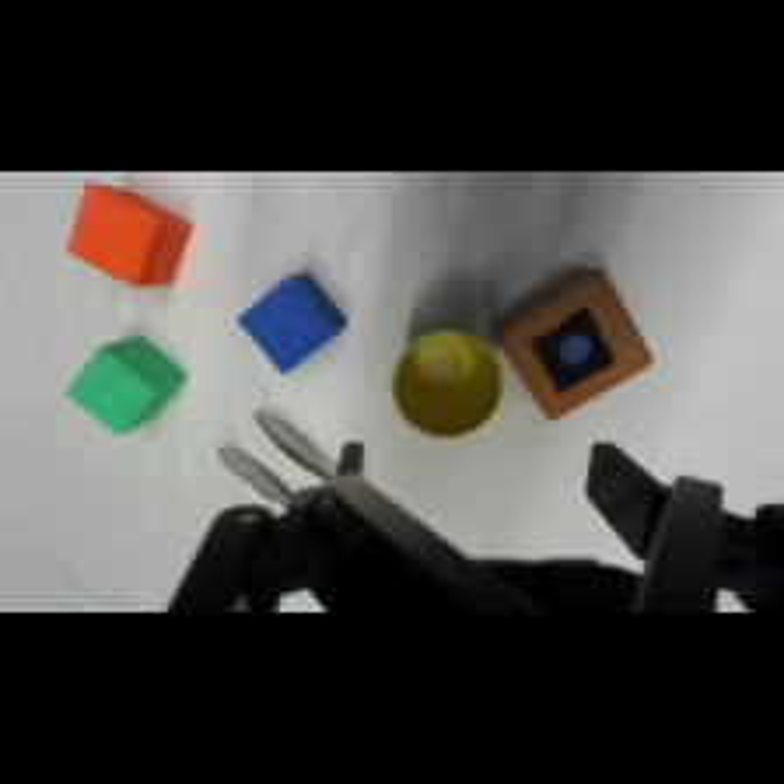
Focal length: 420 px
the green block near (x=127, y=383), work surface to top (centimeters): 5
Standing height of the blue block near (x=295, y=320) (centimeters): 5
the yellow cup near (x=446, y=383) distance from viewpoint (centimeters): 37
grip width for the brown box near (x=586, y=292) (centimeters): 9
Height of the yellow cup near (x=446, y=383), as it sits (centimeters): 7
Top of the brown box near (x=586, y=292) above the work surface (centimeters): 4
